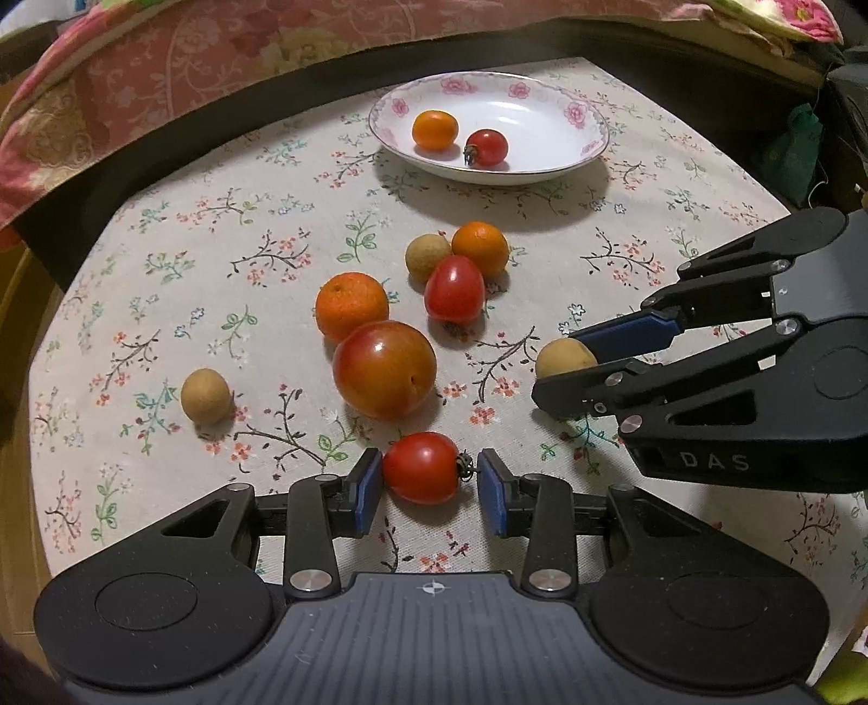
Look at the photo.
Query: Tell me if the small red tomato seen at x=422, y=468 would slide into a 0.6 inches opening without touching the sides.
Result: no
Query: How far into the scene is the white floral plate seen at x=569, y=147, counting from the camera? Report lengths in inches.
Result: around 10.6 inches
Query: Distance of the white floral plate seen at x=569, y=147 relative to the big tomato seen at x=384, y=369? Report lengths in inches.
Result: around 9.5 inches
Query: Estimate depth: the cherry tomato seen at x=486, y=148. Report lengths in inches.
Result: around 9.6 inches
